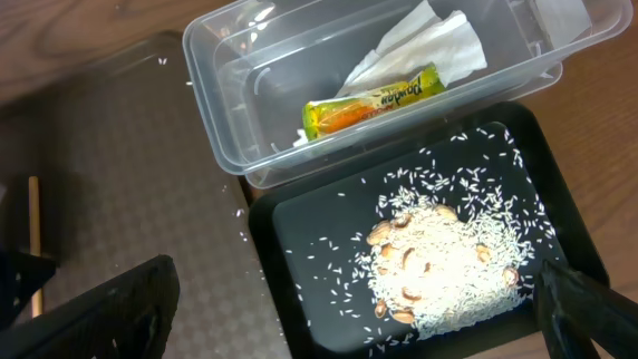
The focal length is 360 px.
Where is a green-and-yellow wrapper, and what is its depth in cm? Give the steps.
Location: (334, 114)
Edges: (303, 124), (437, 74)
Size in the image = sqrt((437 - 303)^2 + (124 - 74)^2) = 143 px
Real size: about 13.2 cm
Distance = focal length * real size / size in the image = 360 * 13.2 / 143 = 33.2 cm
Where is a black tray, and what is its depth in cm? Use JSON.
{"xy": [303, 213], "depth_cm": 35.6}
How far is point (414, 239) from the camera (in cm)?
34.1
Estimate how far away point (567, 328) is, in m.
0.081
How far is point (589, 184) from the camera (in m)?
0.335
